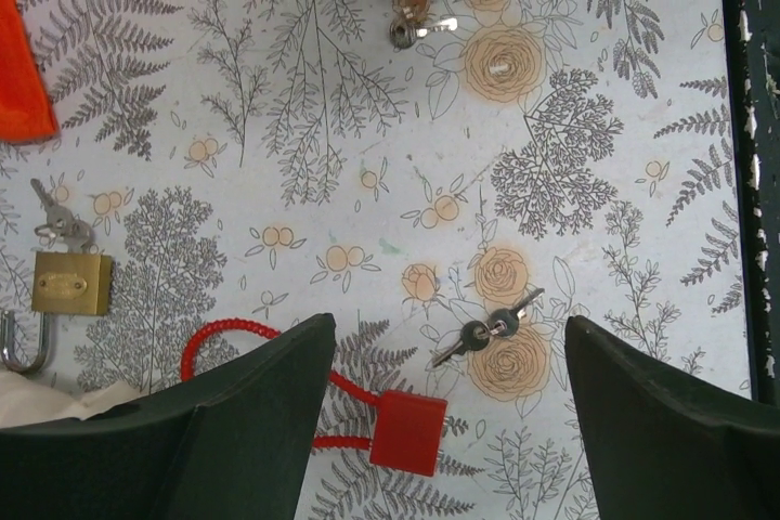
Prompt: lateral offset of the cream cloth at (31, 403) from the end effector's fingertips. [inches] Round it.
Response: Left by 7 in

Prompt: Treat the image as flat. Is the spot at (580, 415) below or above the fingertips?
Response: Below

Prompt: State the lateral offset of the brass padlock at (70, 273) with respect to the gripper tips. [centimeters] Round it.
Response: Left by 19 cm

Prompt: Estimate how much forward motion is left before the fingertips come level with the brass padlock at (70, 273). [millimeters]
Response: Around 65 mm

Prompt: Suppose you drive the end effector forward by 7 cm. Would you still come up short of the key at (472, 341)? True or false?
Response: False

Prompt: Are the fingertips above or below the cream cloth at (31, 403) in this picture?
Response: Above

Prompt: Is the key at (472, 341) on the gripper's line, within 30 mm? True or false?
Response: False

